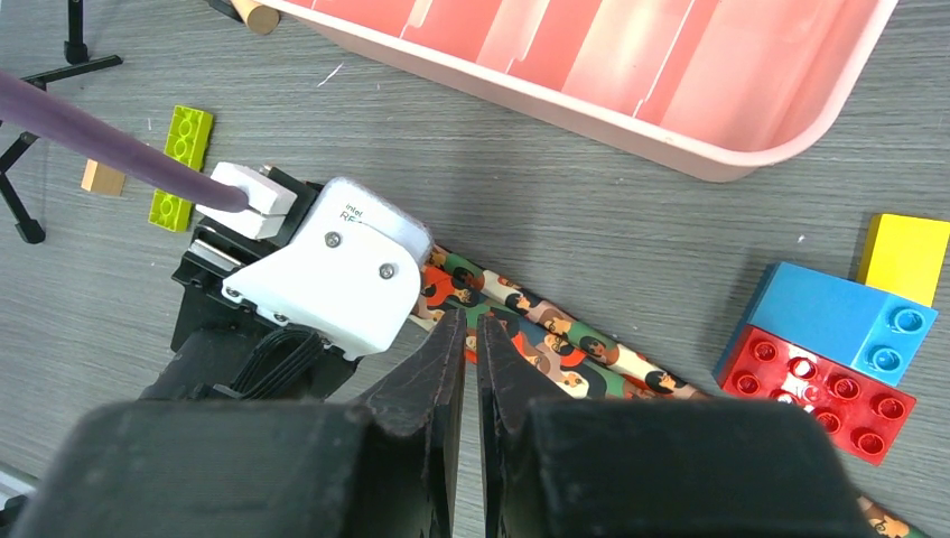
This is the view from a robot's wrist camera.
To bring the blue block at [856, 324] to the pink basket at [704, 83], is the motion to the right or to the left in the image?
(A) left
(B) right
A

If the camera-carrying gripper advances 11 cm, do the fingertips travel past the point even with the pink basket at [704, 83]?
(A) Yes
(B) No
B

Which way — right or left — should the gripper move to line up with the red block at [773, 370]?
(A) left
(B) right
B

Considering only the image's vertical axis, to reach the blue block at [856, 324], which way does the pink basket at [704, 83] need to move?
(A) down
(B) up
A

